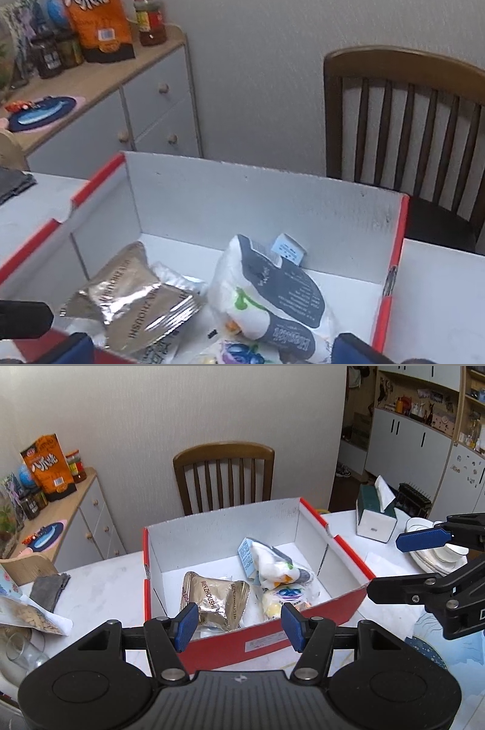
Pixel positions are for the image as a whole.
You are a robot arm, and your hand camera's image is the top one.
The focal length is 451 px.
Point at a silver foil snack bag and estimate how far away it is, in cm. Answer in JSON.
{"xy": [134, 305], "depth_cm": 33.6}
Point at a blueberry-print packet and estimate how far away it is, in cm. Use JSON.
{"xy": [243, 360], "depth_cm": 30.9}
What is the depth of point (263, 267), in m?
0.35
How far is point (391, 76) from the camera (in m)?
0.91
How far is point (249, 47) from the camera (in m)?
1.04
